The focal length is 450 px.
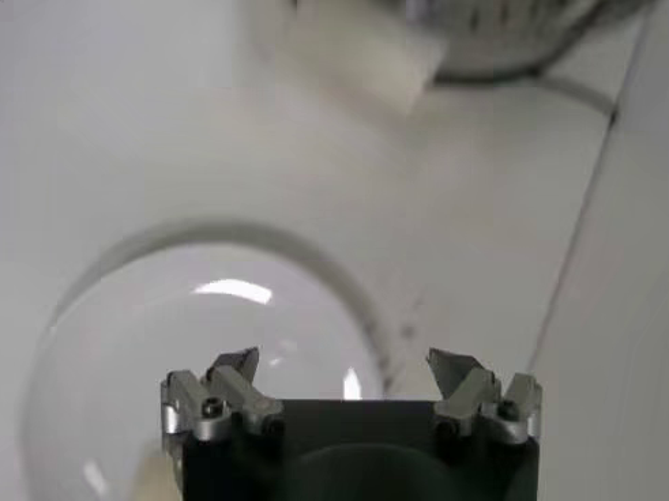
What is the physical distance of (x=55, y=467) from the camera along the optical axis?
1.238 feet

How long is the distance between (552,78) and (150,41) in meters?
0.409

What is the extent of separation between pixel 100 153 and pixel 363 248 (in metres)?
0.256

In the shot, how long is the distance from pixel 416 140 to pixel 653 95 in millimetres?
288

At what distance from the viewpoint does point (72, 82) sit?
0.381 m

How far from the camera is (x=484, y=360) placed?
47.8 cm

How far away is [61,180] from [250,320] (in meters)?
0.206

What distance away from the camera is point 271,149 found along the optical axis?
41.9 centimetres

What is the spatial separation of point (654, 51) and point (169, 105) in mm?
525

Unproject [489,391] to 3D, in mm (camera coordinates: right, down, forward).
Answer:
(59, 54, 170)

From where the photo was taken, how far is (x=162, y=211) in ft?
1.315

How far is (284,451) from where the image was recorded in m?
0.138

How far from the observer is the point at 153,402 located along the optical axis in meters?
0.402

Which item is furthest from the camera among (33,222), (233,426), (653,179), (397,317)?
(653,179)

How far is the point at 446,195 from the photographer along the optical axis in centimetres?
46.1

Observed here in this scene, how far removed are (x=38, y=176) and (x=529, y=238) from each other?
480mm

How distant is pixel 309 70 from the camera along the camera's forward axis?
0.423 m

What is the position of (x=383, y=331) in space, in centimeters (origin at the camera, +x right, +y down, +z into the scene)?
(4.9, 8.2, 45.1)

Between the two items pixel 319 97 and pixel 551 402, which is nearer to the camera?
pixel 319 97

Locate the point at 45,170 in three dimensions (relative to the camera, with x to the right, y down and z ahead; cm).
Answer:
(-25.0, -6.9, 37.8)

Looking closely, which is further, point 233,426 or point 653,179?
point 653,179

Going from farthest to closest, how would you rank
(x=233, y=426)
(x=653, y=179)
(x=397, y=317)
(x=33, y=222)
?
(x=653, y=179) > (x=397, y=317) > (x=33, y=222) > (x=233, y=426)
